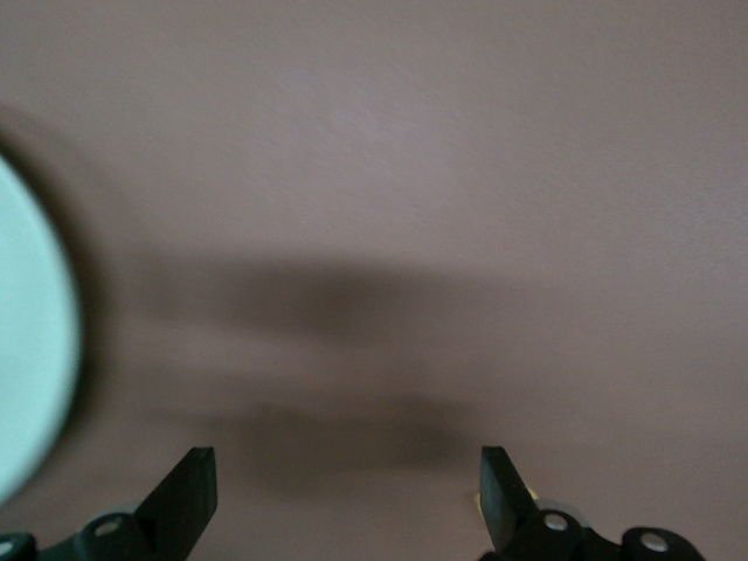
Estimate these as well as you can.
Say whether the green plate at (x=29, y=351) is left of the gripper. True or false? -> True.
Measured only along the gripper's pointing direction, how far away from the fingertips is the green plate at (x=29, y=351)? Say it as you would aloud. -> Twenty-eight millimetres.
